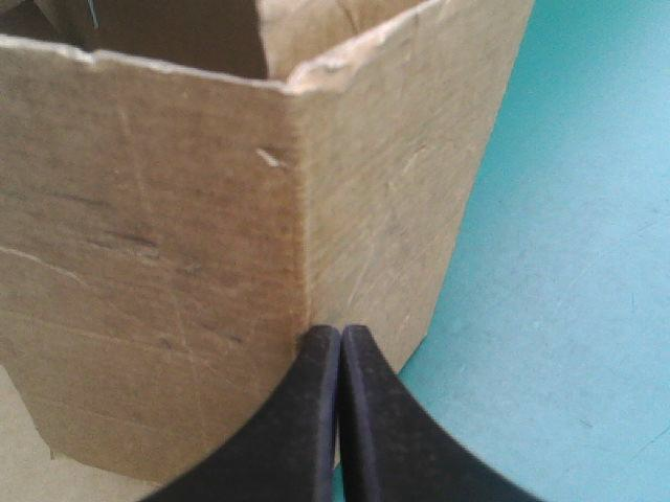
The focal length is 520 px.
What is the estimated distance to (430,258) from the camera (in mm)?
202

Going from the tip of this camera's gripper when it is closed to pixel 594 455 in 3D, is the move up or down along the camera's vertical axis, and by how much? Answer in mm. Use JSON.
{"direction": "down", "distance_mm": 66}

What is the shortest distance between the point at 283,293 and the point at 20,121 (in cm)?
6.1

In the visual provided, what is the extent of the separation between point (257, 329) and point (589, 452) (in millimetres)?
178

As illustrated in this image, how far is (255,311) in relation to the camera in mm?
119

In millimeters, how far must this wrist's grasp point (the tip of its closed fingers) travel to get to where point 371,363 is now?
26

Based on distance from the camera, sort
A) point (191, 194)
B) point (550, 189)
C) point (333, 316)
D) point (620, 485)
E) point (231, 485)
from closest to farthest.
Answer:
point (231, 485), point (191, 194), point (333, 316), point (620, 485), point (550, 189)

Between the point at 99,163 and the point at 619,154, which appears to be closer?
the point at 99,163

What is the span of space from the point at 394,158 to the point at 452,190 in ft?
0.23

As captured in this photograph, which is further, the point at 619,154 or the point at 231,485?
the point at 619,154

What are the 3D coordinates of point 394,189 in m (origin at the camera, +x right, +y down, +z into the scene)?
(0.015, -0.009, 0.132)

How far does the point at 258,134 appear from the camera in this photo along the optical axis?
87 mm

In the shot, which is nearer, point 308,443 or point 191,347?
point 308,443

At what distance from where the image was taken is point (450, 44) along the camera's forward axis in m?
0.12

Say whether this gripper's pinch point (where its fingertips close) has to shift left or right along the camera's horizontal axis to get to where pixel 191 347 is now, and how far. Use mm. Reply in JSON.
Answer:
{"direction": "left", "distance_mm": 39}

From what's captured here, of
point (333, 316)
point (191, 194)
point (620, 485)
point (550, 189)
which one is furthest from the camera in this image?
point (550, 189)

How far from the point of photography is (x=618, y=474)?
0.717ft

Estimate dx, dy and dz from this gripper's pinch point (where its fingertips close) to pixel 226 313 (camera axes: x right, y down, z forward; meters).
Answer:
(-0.027, -0.012, 0.000)

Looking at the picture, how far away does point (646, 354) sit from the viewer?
0.793ft

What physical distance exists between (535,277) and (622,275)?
41mm

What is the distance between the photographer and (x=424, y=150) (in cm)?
13.9

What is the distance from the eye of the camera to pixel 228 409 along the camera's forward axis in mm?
152

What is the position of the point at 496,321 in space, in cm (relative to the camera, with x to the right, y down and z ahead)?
(8.1, 4.7, 25.8)

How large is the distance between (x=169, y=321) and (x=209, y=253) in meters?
0.03

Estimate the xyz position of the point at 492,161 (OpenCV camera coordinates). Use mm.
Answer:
(93, -38, 305)

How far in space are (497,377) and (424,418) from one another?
0.18m

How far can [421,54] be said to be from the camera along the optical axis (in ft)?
0.36
